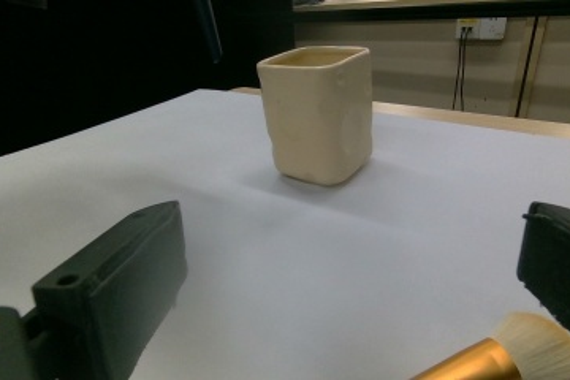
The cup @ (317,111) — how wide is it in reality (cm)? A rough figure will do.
10 centimeters
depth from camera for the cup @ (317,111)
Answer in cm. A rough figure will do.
27 centimeters
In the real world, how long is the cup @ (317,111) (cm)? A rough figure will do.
14 centimeters
